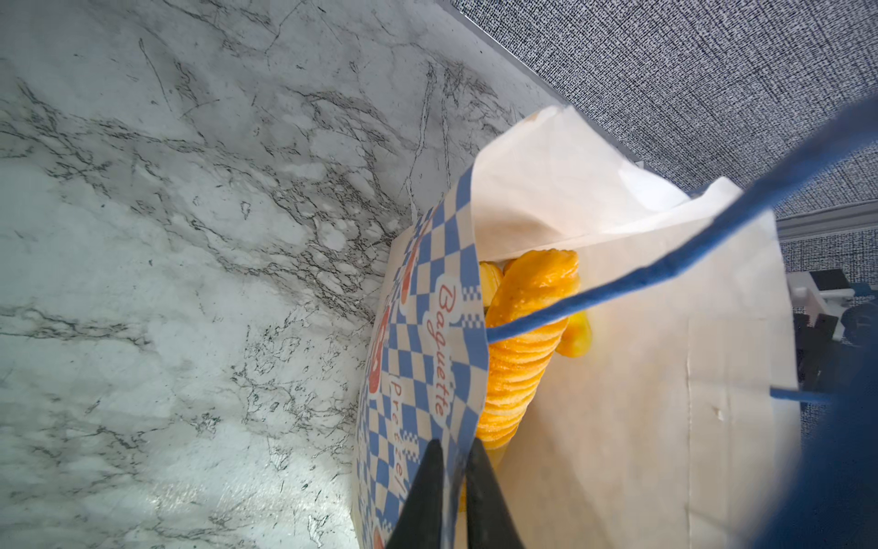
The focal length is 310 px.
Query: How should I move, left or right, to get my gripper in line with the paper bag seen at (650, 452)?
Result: The answer is right.
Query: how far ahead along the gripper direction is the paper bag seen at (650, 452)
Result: Still 2.7 in.
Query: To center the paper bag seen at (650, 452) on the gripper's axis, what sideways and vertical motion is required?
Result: It's 5.3 in to the right and 3.8 in down in the gripper's frame.
